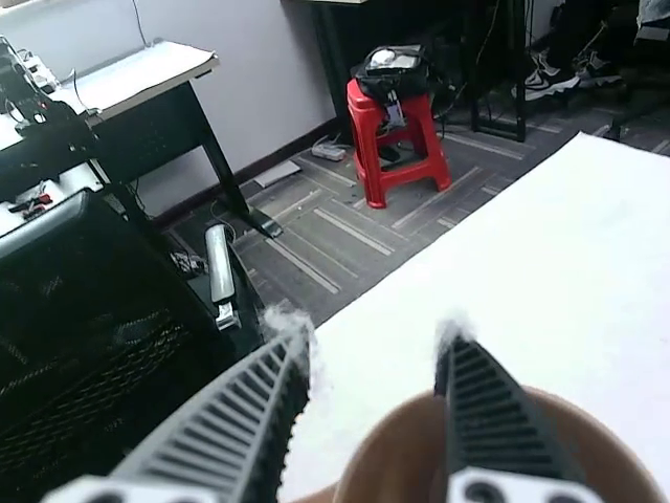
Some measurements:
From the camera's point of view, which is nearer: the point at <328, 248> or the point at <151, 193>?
the point at <328, 248>

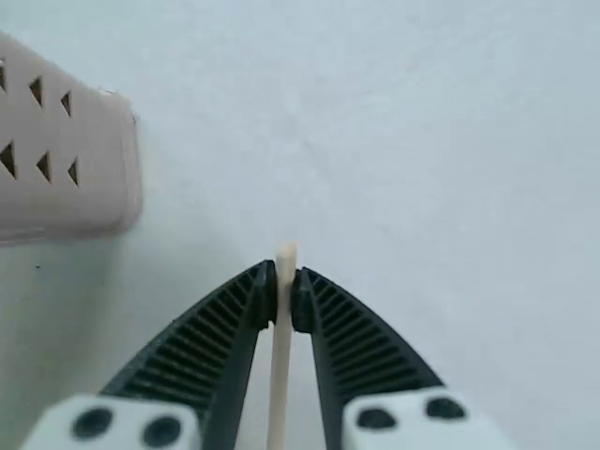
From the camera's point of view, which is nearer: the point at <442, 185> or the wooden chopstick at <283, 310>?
the wooden chopstick at <283, 310>

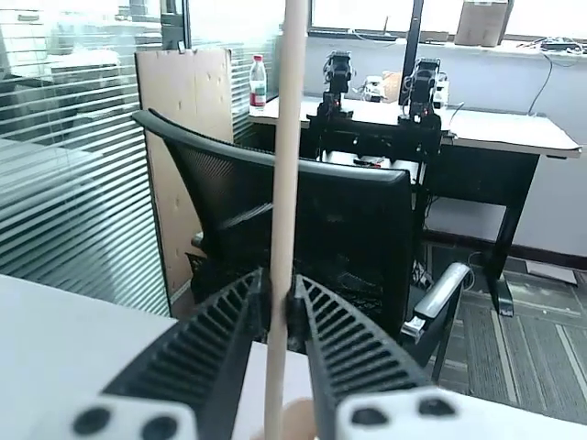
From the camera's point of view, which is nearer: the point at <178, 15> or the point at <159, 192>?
the point at <159, 192>

